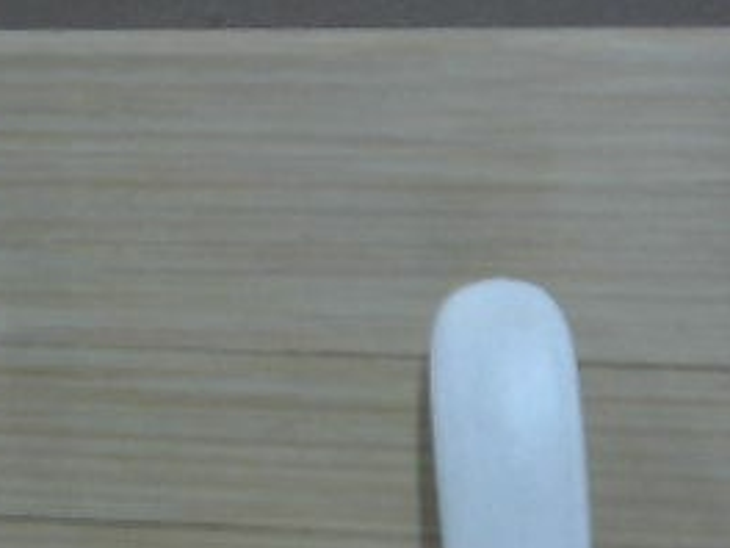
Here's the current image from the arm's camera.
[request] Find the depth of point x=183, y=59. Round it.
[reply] Its depth is about 16 centimetres.
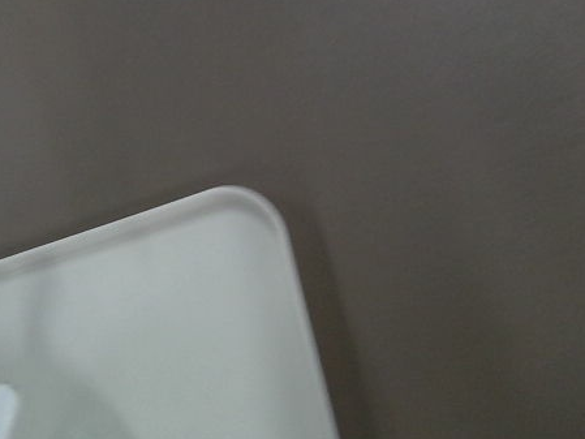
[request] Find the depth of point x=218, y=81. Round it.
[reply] Its depth is about 33 centimetres.
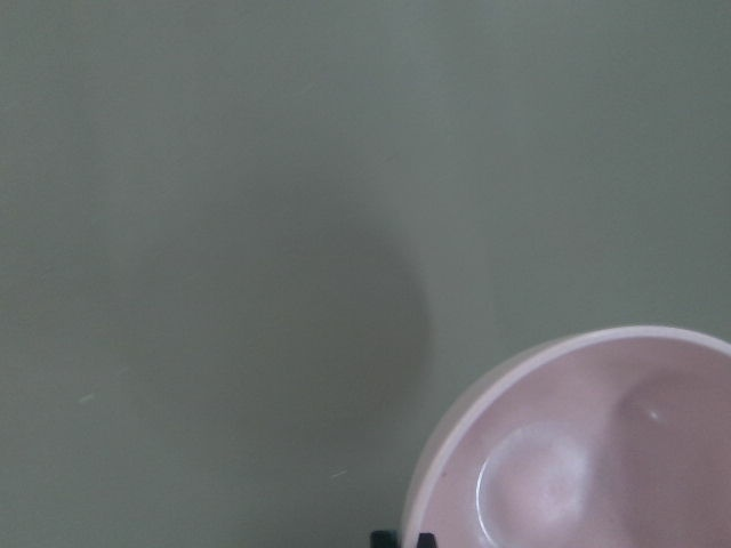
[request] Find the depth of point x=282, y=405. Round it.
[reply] Its depth is about 25 centimetres.
